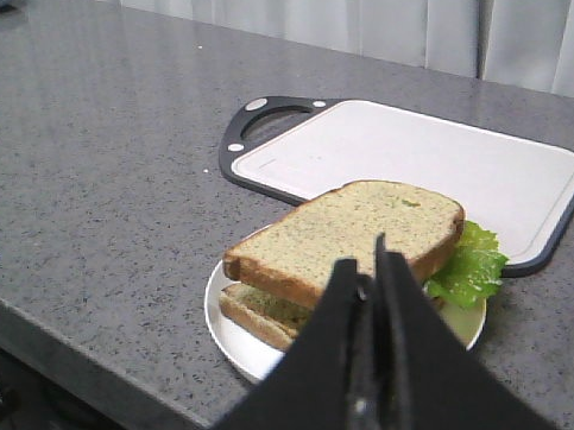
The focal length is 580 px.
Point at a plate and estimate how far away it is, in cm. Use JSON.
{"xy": [246, 351], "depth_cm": 35.6}
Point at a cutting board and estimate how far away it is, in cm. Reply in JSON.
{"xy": [518, 187], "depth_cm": 54.7}
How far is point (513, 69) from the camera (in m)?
0.82
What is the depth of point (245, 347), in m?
0.36
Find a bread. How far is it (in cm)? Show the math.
Pixel: (285, 260)
Edges: (225, 271), (464, 213)
Apparent size = √((464 − 225)² + (271 − 213)²) = 246 px
True size ≈ 15.9 cm
Distance from the camera = focal length × true size ÷ apparent size = 580 × 15.9 ÷ 246 = 37.5 cm
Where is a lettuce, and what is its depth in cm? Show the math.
Pixel: (467, 279)
Edges: (452, 258), (499, 288)
Apparent size = √((499 − 452)² + (288 − 258)²) = 56 px
True size ≈ 3.5 cm
Distance from the camera = focal length × true size ÷ apparent size = 580 × 3.5 ÷ 56 = 36.2 cm
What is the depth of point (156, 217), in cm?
49.8
